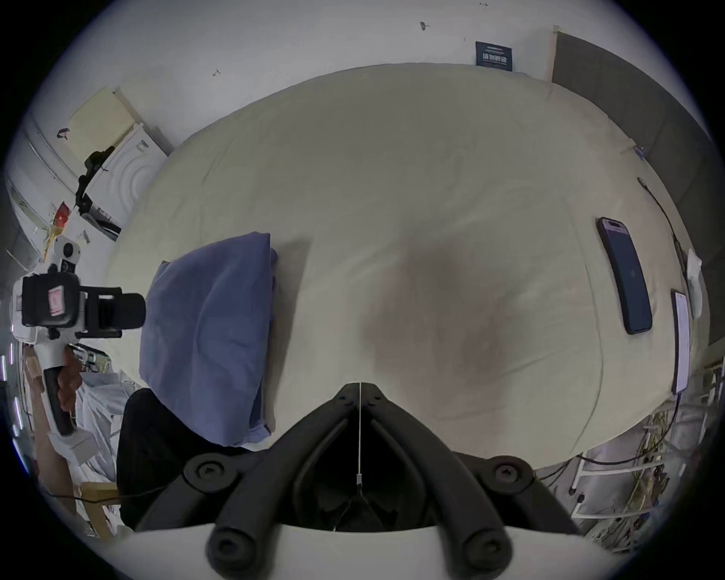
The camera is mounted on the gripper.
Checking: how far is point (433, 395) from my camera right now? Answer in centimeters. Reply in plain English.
The camera is separated from point (433, 395) by 14.6 cm.
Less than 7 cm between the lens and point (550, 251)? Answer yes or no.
no
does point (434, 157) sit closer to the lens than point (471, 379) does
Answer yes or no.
no
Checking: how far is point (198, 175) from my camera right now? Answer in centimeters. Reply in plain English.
From where the picture was taken, point (198, 175) is about 38.5 cm away.
